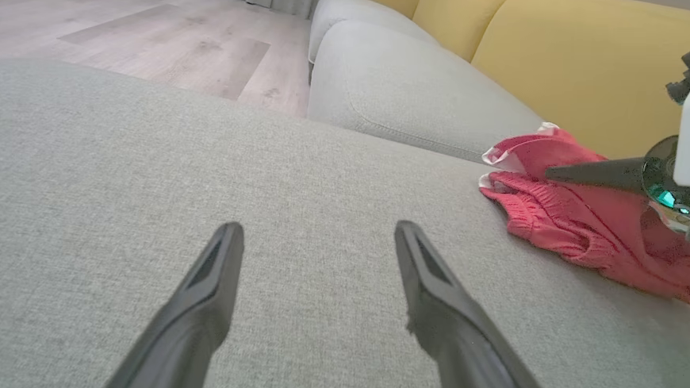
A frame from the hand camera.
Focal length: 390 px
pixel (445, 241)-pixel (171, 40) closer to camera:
Pixel (445, 241)
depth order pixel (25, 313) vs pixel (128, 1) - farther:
Pixel (128, 1)
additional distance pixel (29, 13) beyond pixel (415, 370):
134 cm
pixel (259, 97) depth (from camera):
153 cm
